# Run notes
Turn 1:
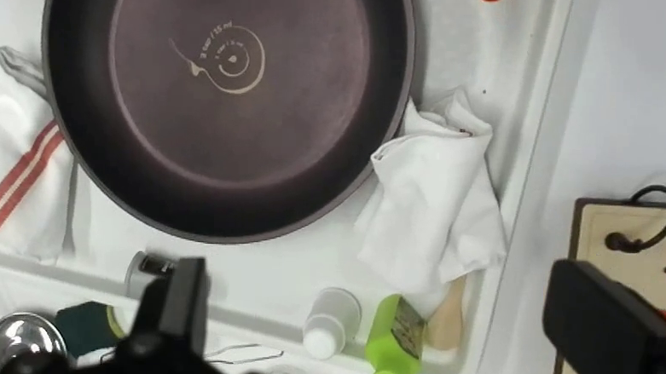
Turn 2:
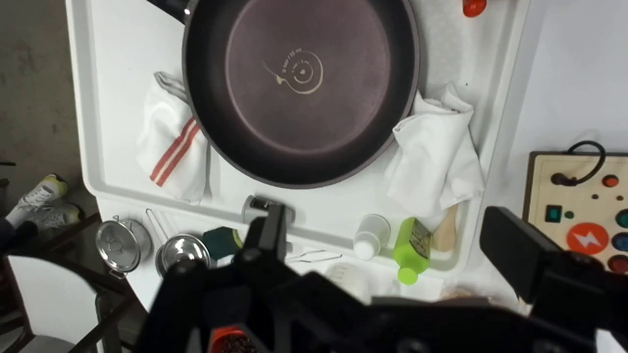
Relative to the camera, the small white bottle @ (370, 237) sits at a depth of 18.7 inches.
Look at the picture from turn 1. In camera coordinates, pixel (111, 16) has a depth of 21.9 inches.
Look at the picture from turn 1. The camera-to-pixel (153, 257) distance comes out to 22.9 inches.
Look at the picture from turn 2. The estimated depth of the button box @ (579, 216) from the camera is 15.9 inches.
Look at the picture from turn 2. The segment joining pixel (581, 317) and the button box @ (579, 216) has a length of 15.1 inches.
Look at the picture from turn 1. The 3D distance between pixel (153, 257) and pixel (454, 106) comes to 12.1 inches.
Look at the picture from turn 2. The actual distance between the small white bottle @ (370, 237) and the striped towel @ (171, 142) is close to 12.8 inches.
